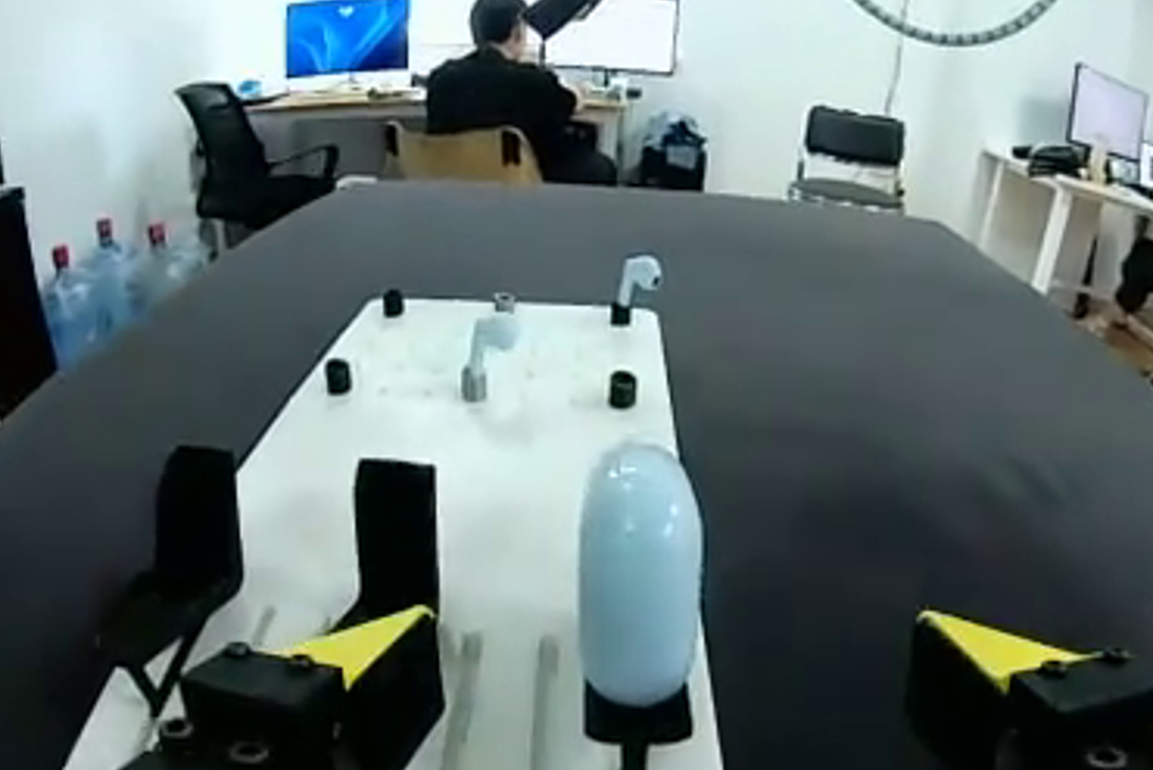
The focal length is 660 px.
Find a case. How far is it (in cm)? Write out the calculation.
Pixel: (637, 559)
Edges: (582, 573), (703, 577)
Size in the image = √((703 - 582)² + (577 - 573)²) = 121 px
True size ≈ 2.2 cm
Depth = focal length × true size / size in the image = 660 × 2.2 / 121 = 12.0 cm
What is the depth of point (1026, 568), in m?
0.20
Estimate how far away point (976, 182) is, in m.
2.65
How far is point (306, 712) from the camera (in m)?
0.06
